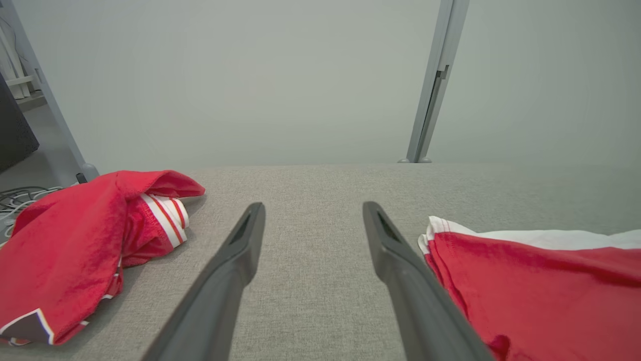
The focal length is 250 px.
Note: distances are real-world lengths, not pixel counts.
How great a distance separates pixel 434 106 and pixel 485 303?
24.45 inches

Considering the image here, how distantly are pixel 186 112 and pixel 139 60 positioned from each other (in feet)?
0.488

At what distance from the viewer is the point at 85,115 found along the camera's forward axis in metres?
0.632

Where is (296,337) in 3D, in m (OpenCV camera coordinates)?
(-0.018, 0.110, 0.185)

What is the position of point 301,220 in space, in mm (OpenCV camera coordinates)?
(-22, 34, 295)

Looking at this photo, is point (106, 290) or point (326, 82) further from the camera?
point (326, 82)

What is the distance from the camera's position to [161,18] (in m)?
0.526

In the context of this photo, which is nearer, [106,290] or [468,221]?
[106,290]

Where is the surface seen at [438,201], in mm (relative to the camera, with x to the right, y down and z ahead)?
(161, 12, 330)

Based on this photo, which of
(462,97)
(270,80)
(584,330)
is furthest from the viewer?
(462,97)

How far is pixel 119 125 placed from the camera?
653mm

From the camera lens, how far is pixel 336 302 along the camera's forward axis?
208mm

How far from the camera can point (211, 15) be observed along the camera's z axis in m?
0.532

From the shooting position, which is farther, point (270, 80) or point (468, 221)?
point (270, 80)

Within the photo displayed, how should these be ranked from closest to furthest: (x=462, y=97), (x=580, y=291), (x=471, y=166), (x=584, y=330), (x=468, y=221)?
1. (x=584, y=330)
2. (x=580, y=291)
3. (x=468, y=221)
4. (x=471, y=166)
5. (x=462, y=97)

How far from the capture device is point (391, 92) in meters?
0.648

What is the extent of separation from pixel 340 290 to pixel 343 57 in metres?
0.566

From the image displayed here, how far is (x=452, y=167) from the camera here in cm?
43.7

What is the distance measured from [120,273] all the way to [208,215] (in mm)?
109

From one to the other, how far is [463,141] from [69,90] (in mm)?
1097

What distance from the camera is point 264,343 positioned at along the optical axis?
7.17 inches

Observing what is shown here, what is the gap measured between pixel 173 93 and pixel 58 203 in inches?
19.40

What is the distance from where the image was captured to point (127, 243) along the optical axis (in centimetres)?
22.4
